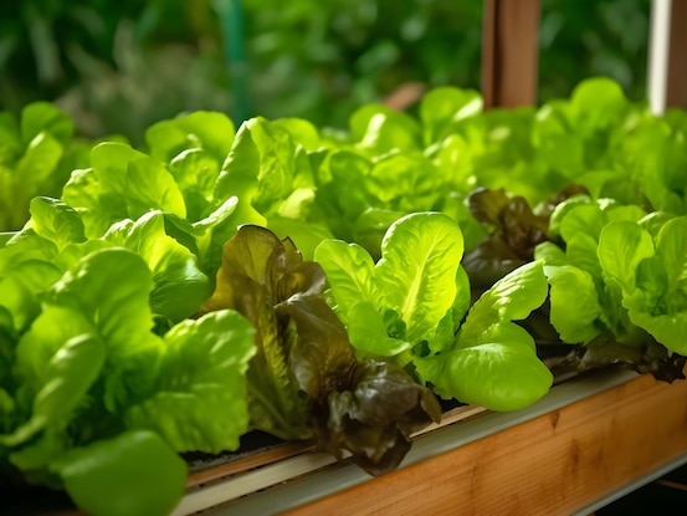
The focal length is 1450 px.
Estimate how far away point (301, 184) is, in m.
1.354
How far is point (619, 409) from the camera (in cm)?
129.5
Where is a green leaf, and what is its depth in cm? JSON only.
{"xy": [200, 386], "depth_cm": 97.0}
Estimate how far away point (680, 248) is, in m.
1.305
